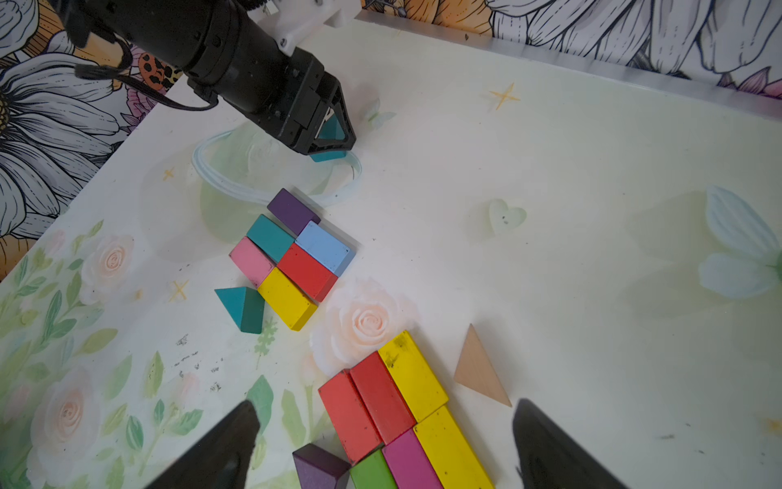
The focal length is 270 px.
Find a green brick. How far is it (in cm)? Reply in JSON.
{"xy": [267, 235], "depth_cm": 29.9}
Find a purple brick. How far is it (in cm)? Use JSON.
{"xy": [289, 209], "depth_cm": 30.3}
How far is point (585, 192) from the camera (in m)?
0.24
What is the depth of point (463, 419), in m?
0.21
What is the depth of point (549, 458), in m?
0.07
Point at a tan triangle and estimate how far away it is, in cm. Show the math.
Pixel: (476, 375)
Edge pixels: (457, 382), (491, 365)
Size in pixels = √((491 - 457)² + (382 - 365)²) = 38 px
True size ≈ 2.7 cm
Depth = focal length · true size / size in pixels = 270 · 2.7 / 38 = 19.2 cm
